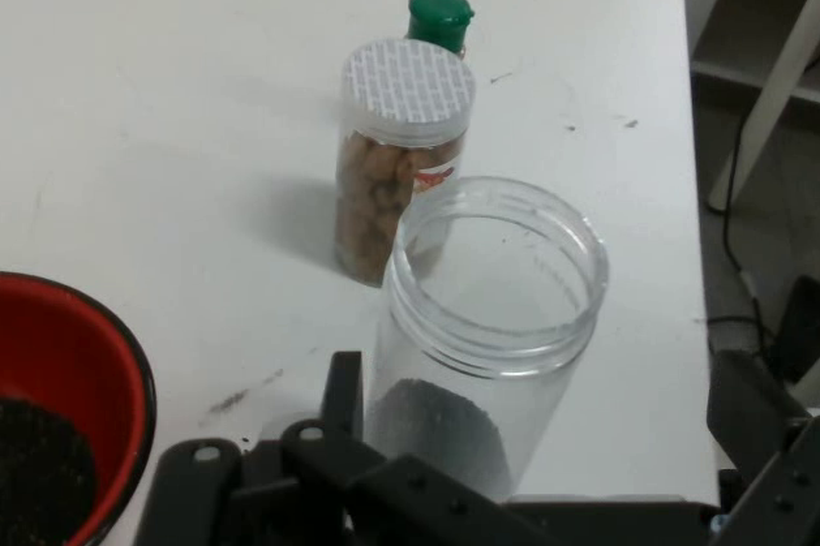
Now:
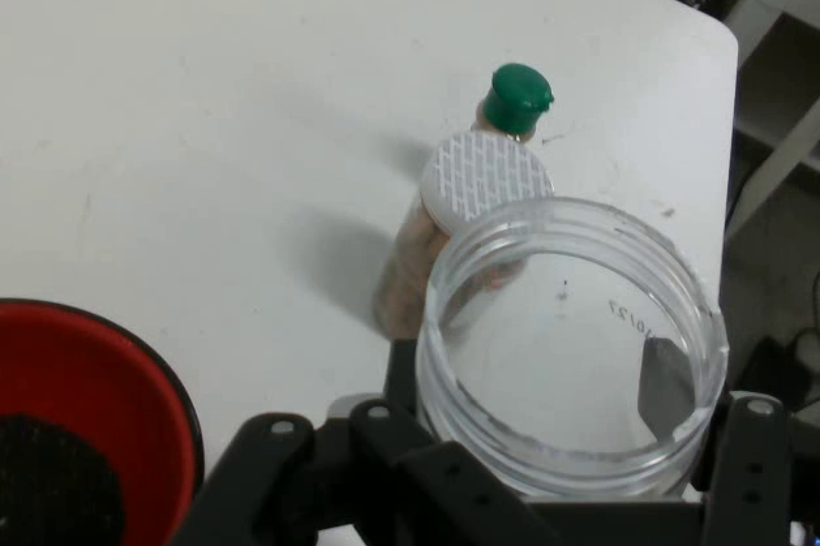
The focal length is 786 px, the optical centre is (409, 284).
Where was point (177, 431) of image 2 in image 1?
[126, 369]
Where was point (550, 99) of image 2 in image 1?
[471, 14]
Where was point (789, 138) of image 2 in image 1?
[774, 72]
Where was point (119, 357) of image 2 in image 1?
[62, 313]
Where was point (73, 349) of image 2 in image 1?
[19, 316]
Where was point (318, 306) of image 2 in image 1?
[279, 261]
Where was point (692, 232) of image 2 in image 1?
[659, 137]
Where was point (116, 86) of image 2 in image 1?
[58, 99]
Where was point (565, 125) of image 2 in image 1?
[512, 63]
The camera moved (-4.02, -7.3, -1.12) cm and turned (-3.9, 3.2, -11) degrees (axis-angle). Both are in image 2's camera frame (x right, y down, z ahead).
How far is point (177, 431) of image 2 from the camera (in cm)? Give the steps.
In image 1: (126, 369)
Lens distortion: small
With the camera's turn undone = (126, 369) rotated by (3.9, -3.2, 11) degrees = (70, 256)
Disparity in y = 256 − 431 = -175 px
Pixels from centre = 256 − 284 = -28 px
Depth = (focal length × move down − pixels from centre × move ahead) / disparity = (786 × (-7.3) − (-28) × (-1.12)) / (-175) = (-5737.8 − 31.36) / (-175) = -5769.16 / (-175) = 33.0 cm
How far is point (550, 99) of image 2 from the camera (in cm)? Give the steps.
In image 1: (471, 14)
Lens distortion: small
With the camera's turn undone = (471, 14) rotated by (3.9, -3.2, 11) degrees = (485, -32)
Disparity in y = -32 − 99 = -131 px
Pixels from centre = -32 − 284 = -316 px
Depth = (focal length × move down − pixels from centre × move ahead) / disparity = (786 × (-7.3) − (-316) × (-1.12)) / (-131) = (-5737.8 − 353.92) / (-131) = -6091.72 / (-131) = 46.5 cm
